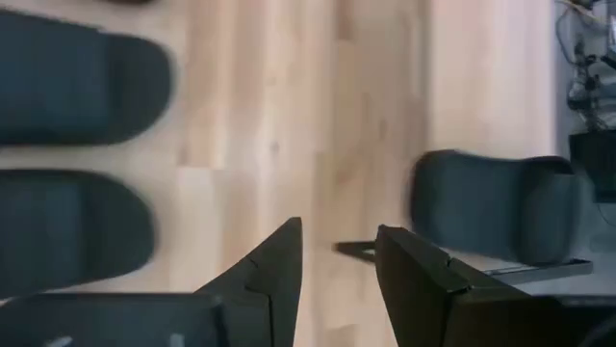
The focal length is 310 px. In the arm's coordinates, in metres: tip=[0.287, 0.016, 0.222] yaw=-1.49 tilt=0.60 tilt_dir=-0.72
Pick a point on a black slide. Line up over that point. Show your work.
Black slide: pixel (87, 81)
Going straight down, the gripper lands at: (217, 202)
Error right in the picture ≈ -0.109 m
Error up in the picture ≈ 0.095 m
Picture right, in the arm's axes = (cos(yaw), sin(yaw)) = (cos(-1.49), sin(-1.49)) = (0.081, -0.997)
Picture up, in the arm's axes = (-sin(yaw), cos(yaw)) = (0.997, 0.081)
Move = error right × picture right + error up × picture up = -0.109 × (0.081, -0.997) + 0.095 × (0.997, 0.081) = (0.086, 0.116) m
Target = tip + move = (0.287, 0.016) + (0.086, 0.116) = (0.373, 0.132) m
Distance to move = √(0.086² + 0.116²) = 0.144 m
Lined up before moving (within 0.02 m)? 0.144 ≥ 0.02, so no
